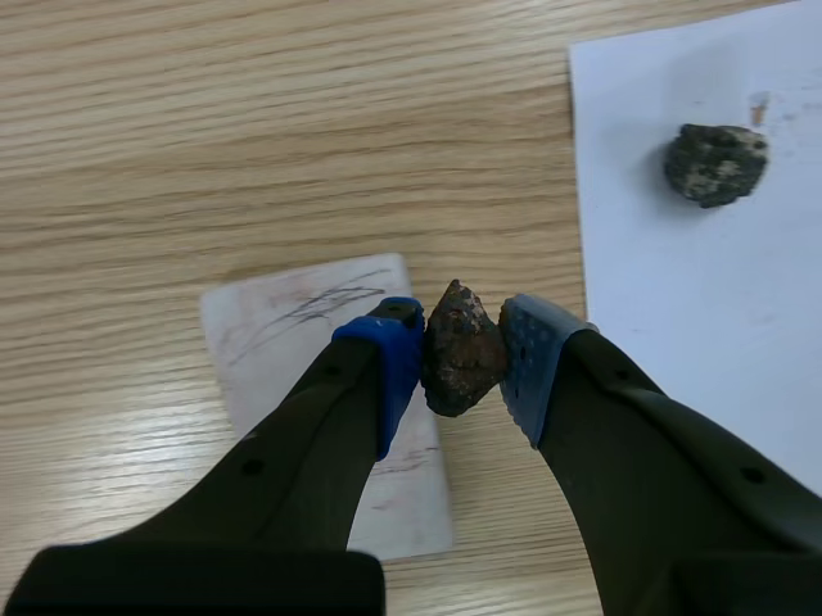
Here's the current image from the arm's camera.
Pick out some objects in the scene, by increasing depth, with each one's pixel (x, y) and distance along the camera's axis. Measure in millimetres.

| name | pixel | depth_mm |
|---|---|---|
| dark gray rock | [716, 166] | 124 |
| dark gray rock | [464, 353] | 136 |
| white paper sheet | [722, 308] | 154 |

